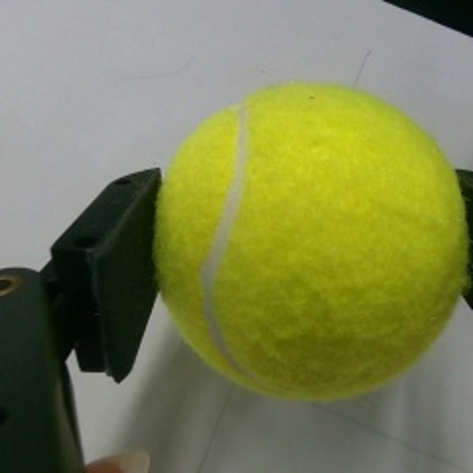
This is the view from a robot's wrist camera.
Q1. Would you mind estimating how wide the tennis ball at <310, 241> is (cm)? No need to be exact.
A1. 6 cm

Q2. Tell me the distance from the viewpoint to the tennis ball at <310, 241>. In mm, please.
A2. 72 mm

